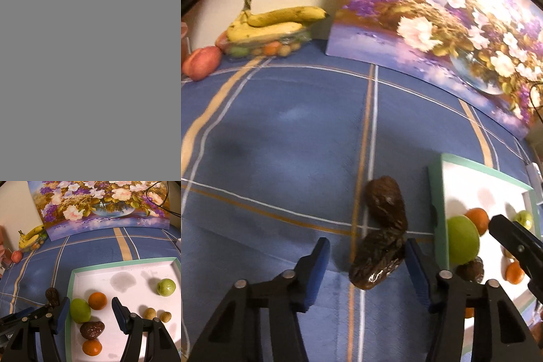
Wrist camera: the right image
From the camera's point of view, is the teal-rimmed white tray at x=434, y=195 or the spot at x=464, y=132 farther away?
That's the spot at x=464, y=132.
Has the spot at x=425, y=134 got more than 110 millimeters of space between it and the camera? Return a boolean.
true
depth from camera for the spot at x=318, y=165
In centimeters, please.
Its depth is about 16.2 centimeters.
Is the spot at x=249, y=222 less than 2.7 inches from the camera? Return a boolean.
false
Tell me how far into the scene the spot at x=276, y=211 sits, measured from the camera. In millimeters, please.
Looks like 135 millimeters.
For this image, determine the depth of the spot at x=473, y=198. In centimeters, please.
19.7 centimeters, roughly.
